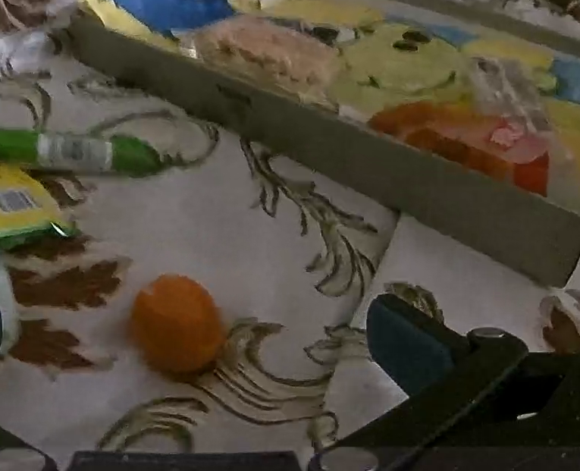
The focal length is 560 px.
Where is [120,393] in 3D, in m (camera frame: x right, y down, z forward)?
(-0.053, 0.052, 0.172)

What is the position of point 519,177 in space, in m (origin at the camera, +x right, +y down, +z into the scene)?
(0.092, -0.020, 0.212)

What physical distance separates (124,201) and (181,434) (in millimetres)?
122

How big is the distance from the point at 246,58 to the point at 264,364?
0.544 feet

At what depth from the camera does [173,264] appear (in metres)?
0.222

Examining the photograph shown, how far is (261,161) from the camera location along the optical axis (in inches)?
10.88

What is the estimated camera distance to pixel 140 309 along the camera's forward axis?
0.185 m

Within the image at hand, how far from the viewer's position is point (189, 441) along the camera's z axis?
163 millimetres

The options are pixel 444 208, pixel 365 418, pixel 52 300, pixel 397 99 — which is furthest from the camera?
pixel 397 99

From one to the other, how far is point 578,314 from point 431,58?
255mm

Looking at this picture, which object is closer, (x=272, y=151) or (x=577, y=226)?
(x=577, y=226)

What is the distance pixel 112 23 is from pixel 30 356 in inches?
10.61

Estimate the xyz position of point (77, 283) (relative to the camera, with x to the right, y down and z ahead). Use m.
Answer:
(-0.080, 0.019, 0.206)

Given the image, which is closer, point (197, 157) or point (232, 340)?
point (232, 340)

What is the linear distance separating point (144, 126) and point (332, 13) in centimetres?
25.3

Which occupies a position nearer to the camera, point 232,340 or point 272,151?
point 232,340

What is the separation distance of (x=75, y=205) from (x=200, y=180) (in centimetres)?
5.9

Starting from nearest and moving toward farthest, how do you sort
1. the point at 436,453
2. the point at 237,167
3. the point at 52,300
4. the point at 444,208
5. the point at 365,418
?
the point at 436,453 < the point at 365,418 < the point at 52,300 < the point at 444,208 < the point at 237,167

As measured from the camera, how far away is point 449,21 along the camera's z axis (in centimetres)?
43.7

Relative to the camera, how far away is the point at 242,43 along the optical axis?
0.287m

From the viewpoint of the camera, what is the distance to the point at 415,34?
1.445 ft

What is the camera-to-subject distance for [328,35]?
43.3 centimetres

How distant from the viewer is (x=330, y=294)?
219 mm
